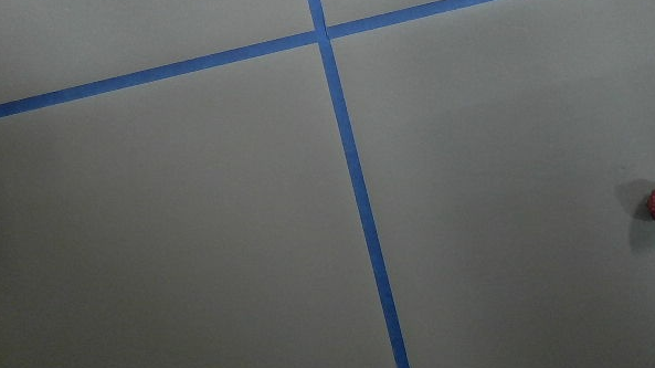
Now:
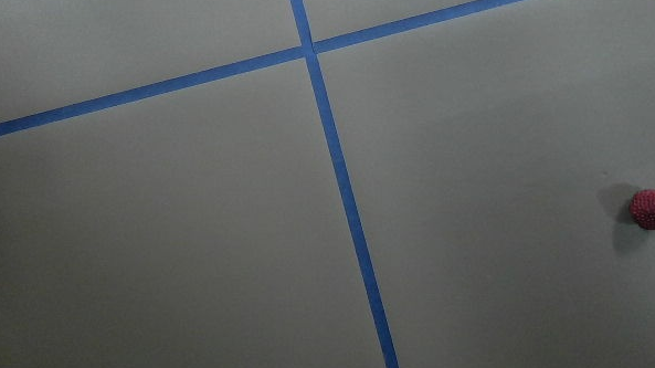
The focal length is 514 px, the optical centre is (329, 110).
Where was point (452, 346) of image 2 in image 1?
[463, 342]
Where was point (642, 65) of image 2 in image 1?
out of view
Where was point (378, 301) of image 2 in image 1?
[388, 295]
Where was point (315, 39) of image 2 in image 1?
[329, 23]
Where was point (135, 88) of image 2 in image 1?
[140, 71]
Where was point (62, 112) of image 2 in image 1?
[64, 94]
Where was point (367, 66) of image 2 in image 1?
[382, 53]
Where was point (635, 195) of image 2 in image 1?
[654, 191]
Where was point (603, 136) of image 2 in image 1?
[623, 130]
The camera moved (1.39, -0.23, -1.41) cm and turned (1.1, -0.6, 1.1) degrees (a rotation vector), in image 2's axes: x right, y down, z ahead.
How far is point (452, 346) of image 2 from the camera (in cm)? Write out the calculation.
In image 1: (463, 342)
Lens distortion: small
Corrected for the turn = (463, 342) rotated by (-1.1, 0.6, -1.1) degrees = (475, 352)
Parallax in x = 475 - 452 = 23 px
Pixels from centre = 475 - 329 = 146 px
Depth = (focal length * move right - pixels from centre * move ahead) / parallax = (514 * 1.39 - 146 * (-1.41)) / 23 = (714.46 - (-205.86)) / 23 = 920.32 / 23 = 40.0 cm
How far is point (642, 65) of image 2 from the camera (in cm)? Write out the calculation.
In image 1: out of view, so can't triangulate
Estimated depth ≈ 42.2 cm
